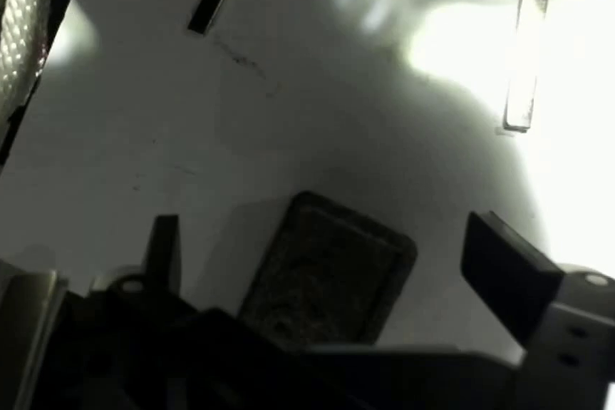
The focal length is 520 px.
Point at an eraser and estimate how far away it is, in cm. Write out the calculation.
Position in the image: (324, 271)
Edges: (265, 251), (388, 312)
Apparent span = √((388 − 265)² + (312 − 251)²) = 137 px
True span ≈ 5.0 cm
Depth = focal length × true span ÷ apparent span = 520 × 5.0 ÷ 137 = 19.0 cm
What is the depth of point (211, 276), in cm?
22.8
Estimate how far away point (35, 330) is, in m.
0.096
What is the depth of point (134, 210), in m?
0.240
